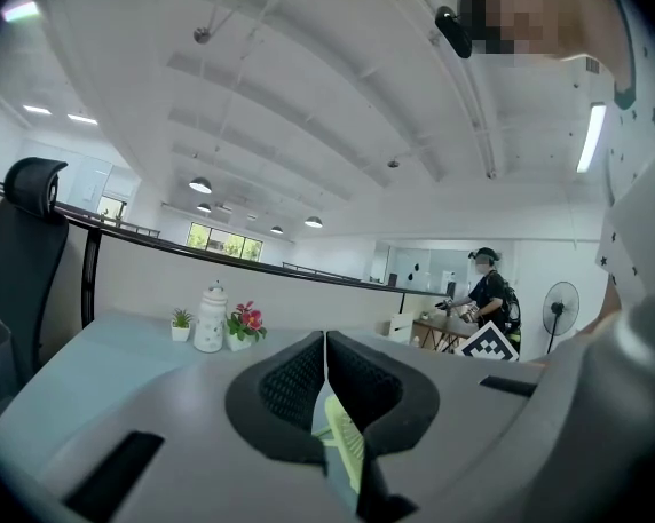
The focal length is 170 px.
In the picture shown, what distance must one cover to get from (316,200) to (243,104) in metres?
3.784

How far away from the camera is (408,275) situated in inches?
206.10

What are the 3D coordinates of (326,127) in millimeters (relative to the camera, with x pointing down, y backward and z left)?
(-2618, -2817, -4)

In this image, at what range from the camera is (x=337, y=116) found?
97.04 inches

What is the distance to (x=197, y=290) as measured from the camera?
50.2 centimetres

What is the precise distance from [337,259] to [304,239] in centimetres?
140.2

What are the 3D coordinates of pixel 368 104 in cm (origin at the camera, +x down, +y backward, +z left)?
(-233.2, -196.5, -63.3)

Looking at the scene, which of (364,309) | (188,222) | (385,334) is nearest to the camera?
(364,309)

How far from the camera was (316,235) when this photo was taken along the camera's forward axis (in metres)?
6.020

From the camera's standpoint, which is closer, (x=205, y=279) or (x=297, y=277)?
(x=205, y=279)

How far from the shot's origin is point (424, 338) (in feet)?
4.975

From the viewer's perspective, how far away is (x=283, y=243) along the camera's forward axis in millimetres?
5867

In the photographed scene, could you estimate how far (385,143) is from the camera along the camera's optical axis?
9.550ft

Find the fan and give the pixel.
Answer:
[344,449]

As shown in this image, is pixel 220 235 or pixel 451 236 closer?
pixel 451 236

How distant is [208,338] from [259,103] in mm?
3455

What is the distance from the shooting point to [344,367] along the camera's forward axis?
9.0 centimetres

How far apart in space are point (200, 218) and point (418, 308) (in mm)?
6089
